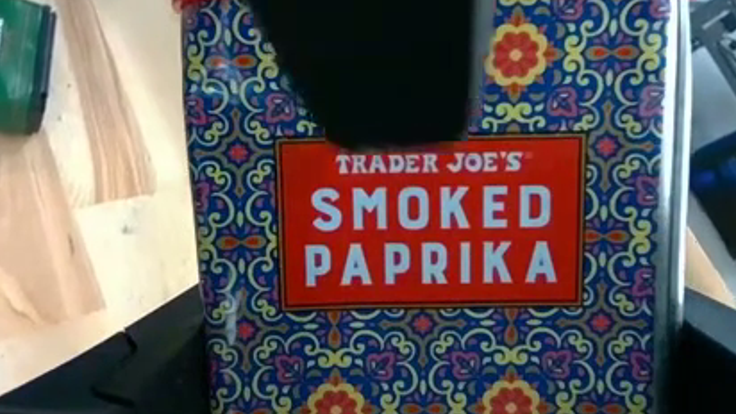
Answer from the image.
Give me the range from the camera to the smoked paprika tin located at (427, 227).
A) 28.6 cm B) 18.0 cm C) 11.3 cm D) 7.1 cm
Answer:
D
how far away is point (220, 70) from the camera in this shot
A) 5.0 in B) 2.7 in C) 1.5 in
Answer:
B
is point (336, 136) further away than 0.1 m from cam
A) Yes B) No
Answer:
B
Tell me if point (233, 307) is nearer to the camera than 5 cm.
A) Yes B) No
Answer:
B
